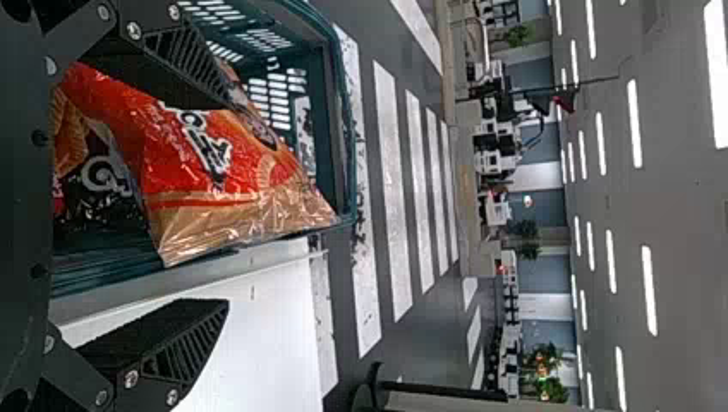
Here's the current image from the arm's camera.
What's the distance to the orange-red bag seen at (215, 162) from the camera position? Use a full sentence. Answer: The picture puts the orange-red bag seen at (215, 162) at a depth of 0.20 m.
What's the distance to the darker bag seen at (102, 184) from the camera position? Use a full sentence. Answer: The picture puts the darker bag seen at (102, 184) at a depth of 0.27 m.
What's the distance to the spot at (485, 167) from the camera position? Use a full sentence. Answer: The picture puts the spot at (485, 167) at a depth of 8.77 m.
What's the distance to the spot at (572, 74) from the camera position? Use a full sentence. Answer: The picture puts the spot at (572, 74) at a depth of 9.60 m.
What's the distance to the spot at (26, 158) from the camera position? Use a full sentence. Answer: The picture puts the spot at (26, 158) at a depth of 0.13 m.
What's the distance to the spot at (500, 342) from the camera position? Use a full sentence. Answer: The picture puts the spot at (500, 342) at a depth of 9.81 m.
